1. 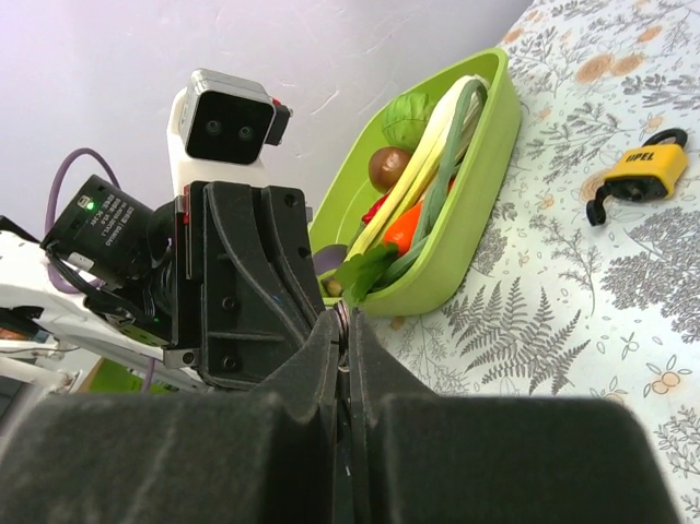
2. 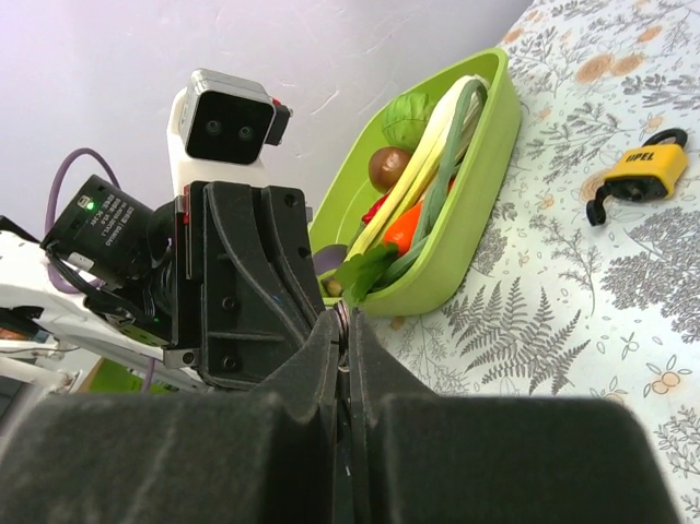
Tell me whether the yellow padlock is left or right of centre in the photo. right
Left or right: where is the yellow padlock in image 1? right
